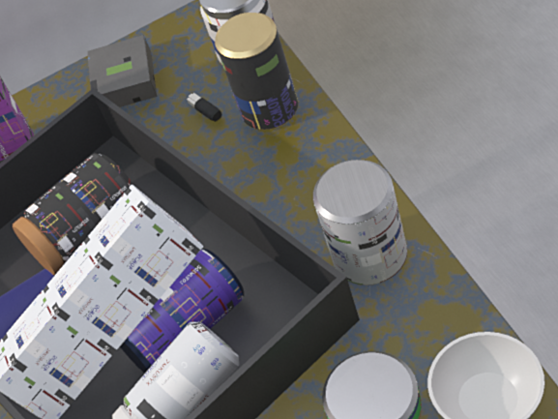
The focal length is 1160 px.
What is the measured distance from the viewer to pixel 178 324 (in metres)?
1.084

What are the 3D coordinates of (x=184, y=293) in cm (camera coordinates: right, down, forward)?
(-8.9, 7.9, 109.1)

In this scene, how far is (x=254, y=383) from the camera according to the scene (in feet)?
3.406

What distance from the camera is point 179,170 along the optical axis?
1.215 meters

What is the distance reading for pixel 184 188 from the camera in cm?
124.7

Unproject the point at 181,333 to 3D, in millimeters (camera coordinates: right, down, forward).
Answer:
(-89, 113, 1054)

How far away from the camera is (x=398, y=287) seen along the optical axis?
3.688 feet

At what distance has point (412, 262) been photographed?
3.735 ft

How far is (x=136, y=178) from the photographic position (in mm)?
1281

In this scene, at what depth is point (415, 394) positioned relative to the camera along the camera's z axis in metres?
1.015

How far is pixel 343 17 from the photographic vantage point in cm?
237.0

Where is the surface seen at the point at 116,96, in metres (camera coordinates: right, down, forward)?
(-0.189, -0.132, 1.343)
